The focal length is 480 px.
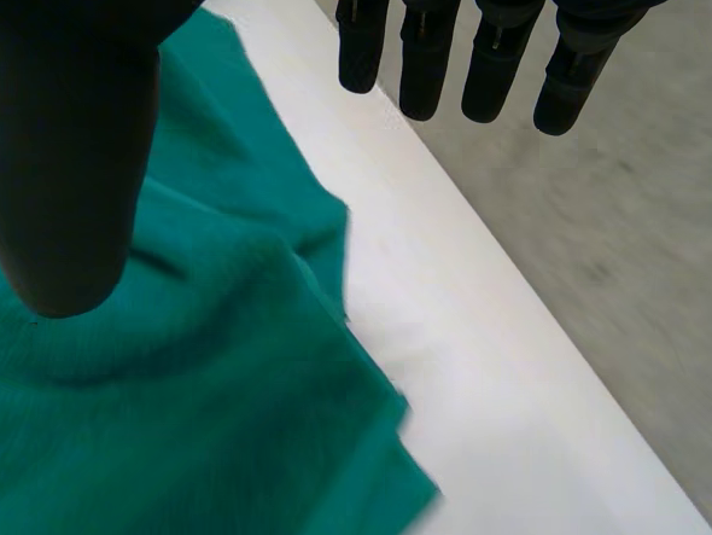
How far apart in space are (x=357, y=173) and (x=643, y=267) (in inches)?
12.99

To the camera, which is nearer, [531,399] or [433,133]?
[531,399]

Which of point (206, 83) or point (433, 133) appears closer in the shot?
point (206, 83)

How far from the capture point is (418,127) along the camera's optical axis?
0.70 m

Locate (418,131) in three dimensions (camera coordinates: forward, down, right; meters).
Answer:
(0.705, -0.202, 0.092)

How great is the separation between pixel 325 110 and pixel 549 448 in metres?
0.41

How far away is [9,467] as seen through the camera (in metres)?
0.17

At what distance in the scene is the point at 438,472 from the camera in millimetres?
298

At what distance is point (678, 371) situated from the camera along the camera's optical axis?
1.675 ft

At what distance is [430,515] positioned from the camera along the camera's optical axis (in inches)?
10.76

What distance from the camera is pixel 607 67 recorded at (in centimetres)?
53.7

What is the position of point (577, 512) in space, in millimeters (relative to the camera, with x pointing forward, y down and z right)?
(363, 185, 167)

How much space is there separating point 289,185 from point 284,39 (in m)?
0.32

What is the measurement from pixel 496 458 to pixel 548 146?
397 mm

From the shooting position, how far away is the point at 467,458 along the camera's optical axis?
32.3cm

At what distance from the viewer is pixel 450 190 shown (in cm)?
64.1

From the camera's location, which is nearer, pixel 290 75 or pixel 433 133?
pixel 290 75

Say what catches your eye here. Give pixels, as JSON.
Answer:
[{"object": "towel", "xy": [178, 434]}]
